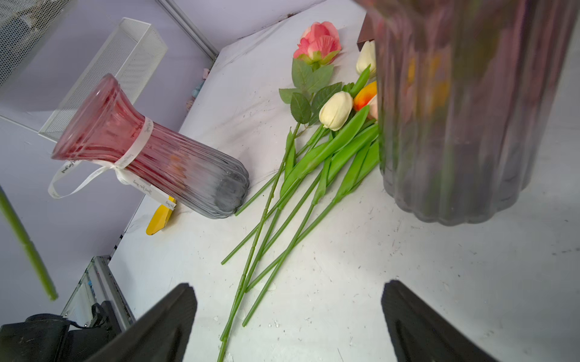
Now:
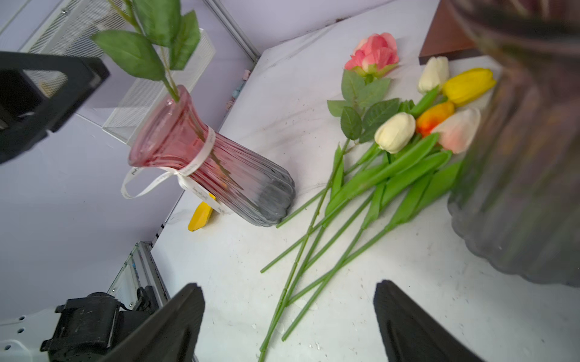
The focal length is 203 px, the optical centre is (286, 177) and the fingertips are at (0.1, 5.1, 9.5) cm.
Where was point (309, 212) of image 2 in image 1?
[264, 196]
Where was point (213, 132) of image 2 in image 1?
[151, 122]
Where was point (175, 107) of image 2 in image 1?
[98, 93]
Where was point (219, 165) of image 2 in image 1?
[162, 157]
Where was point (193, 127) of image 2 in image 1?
[124, 115]
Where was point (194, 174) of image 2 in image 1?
[134, 166]
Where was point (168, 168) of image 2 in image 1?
[102, 161]
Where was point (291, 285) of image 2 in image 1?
[250, 270]
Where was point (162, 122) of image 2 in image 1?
[84, 109]
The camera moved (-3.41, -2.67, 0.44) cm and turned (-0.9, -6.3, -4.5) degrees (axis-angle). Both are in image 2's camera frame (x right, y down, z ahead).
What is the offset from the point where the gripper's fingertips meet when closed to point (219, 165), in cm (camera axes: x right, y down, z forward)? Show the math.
Same point in image 1: (162, 157)
Lens distortion: small
Without the rotation = (162, 157) rotated by (0.9, 6.3, 4.5) degrees = (193, 147)
Shift in x = 193 - 219 = -26 px
Pixels from centre = 193 - 286 = -93 px
Depth = (focal length · move right - pixels from centre · move ahead) / shift = (203 · (-3.41) - (-93) · 0.44) / (-26) = (-692.23 - (-40.92)) / (-26) = -651.31 / (-26) = 25.1 cm
Right of the camera ≈ -8.2 cm
Down from the camera ≈ -1.3 cm
Offset = (right, down, depth) - fingertips = (-8.2, -1.3, 25.1) - (0.1, 5.1, 9.5) = (-8.3, -6.4, 15.6) cm
Would the fingertips close on that exact spot? no
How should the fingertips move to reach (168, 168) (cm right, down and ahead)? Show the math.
Same point in image 1: (102, 161)
Lens distortion: small
Without the rotation = (102, 161) rotated by (0.9, 6.3, 4.5) degrees = (141, 147)
Shift in x = 141 - 168 = -27 px
Pixels from centre = 141 - 286 = -145 px
Depth = (focal length · move right - pixels from centre · move ahead) / shift = (203 · (-3.41) - (-145) · 0.44) / (-27) = (-692.23 - (-63.8)) / (-27) = -628.43 / (-27) = 23.3 cm
Right of the camera = (x - centre x) · depth / focal length = (168 - 286) · 23.3 / 203 = -13.5 cm
Down from the camera = (y - centre y) · depth / focal length = (168 - 177) · 23.3 / 203 = -1.0 cm
Offset = (right, down, depth) - fingertips = (-13.5, -1.0, 23.3) - (0.1, 5.1, 9.5) = (-13.6, -6.1, 13.8) cm
Would the fingertips close on that exact spot? no
